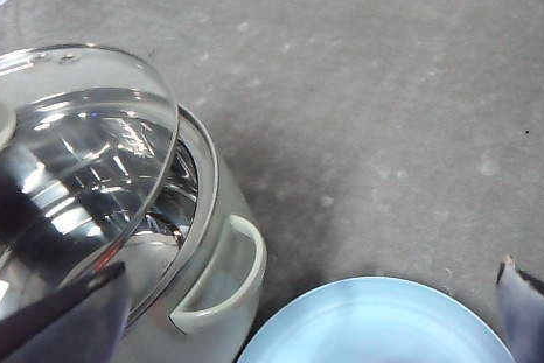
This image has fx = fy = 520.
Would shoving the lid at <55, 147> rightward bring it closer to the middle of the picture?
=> Yes.
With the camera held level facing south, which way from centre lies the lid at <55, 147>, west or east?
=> East.
